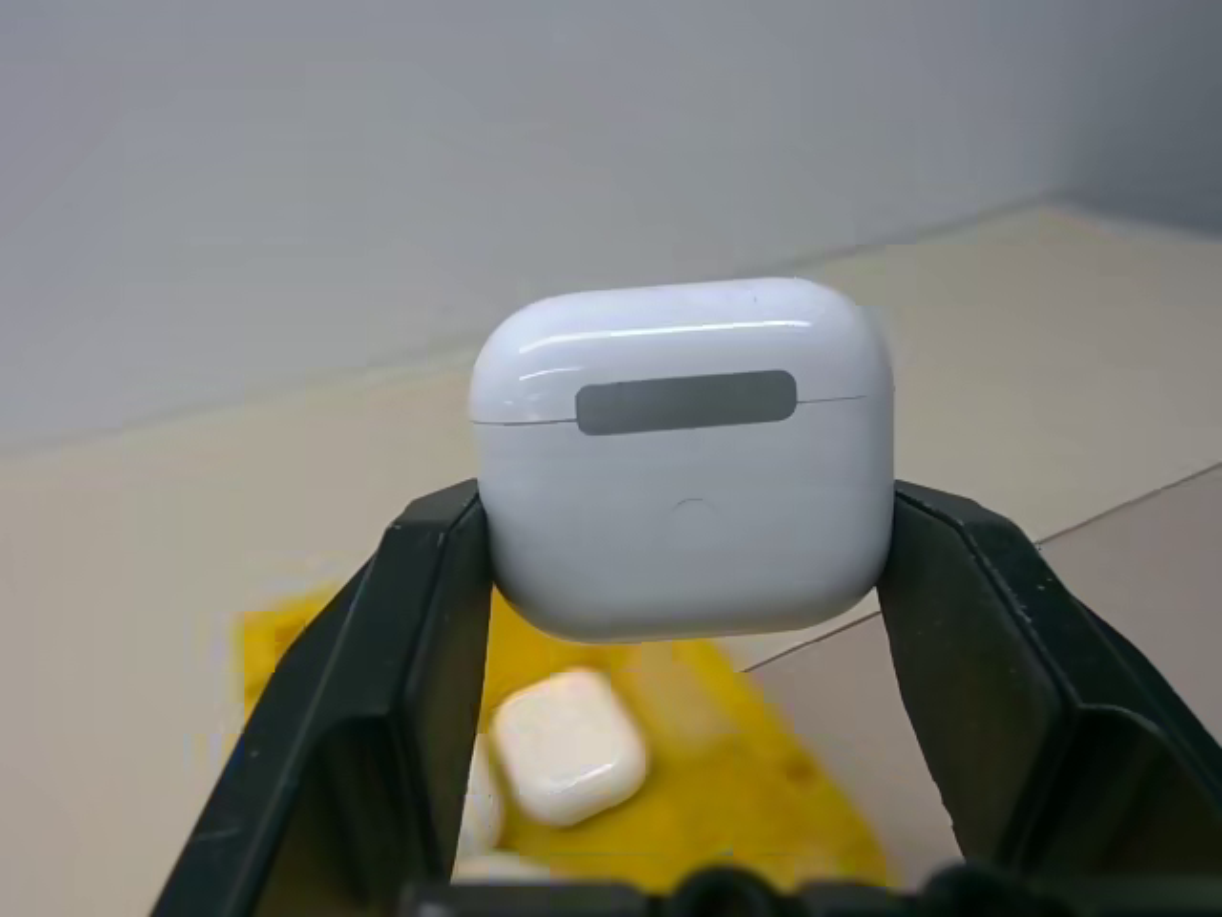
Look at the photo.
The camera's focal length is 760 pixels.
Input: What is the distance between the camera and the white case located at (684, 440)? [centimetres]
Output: 8.4 cm
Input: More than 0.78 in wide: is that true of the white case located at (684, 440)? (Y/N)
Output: Y
